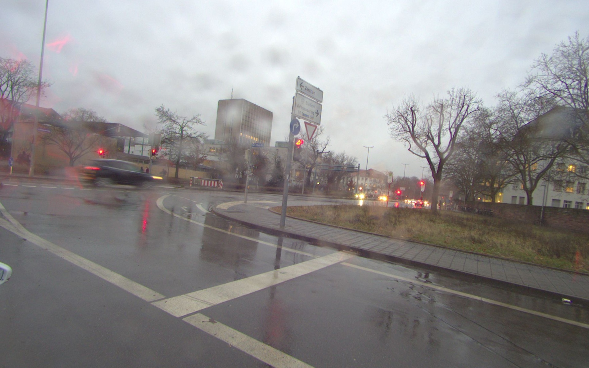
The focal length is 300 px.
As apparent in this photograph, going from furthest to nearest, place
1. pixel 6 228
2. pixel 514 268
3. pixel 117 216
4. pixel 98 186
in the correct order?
pixel 98 186
pixel 6 228
pixel 117 216
pixel 514 268

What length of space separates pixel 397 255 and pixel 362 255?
93 cm

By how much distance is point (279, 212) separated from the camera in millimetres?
14892

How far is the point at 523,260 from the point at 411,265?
409 centimetres

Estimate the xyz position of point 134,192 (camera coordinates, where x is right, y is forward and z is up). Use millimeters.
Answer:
(-9017, 16926, -6)

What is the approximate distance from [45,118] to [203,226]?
6859 millimetres

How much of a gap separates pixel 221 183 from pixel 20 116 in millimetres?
21848

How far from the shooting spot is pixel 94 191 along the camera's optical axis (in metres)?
14.8

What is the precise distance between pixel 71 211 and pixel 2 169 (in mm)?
3403

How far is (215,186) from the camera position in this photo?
3151cm

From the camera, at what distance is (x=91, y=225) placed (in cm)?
749

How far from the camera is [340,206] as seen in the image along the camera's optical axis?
21.5m

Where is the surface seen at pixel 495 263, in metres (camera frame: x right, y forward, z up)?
(5.65, 8.56, -1.94)

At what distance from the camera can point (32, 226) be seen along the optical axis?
1052 centimetres

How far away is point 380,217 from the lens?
14941 millimetres

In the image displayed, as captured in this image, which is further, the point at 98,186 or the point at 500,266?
the point at 98,186

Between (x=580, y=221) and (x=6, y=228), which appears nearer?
(x=6, y=228)

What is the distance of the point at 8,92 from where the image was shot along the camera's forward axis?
391 inches

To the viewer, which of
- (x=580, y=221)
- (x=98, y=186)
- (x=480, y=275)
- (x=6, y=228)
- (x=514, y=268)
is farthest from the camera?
(x=580, y=221)

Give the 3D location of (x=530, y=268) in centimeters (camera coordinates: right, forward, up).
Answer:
(648, 834, -203)

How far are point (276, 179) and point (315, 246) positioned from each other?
70.2m

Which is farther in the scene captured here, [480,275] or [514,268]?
[514,268]

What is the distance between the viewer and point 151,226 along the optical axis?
8466mm
